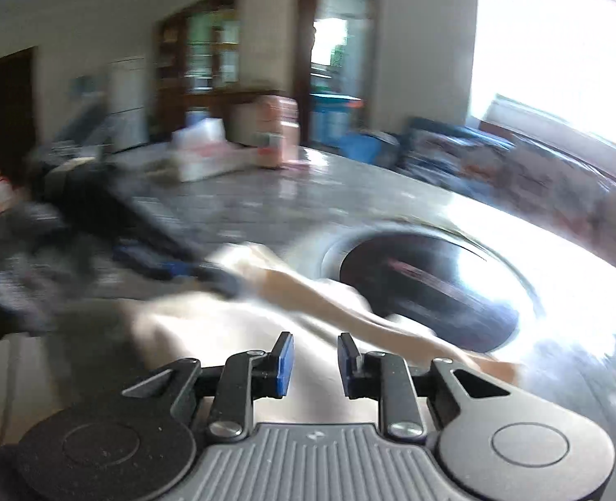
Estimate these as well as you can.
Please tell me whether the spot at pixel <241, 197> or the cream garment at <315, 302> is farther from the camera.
The spot at pixel <241, 197> is more distant.
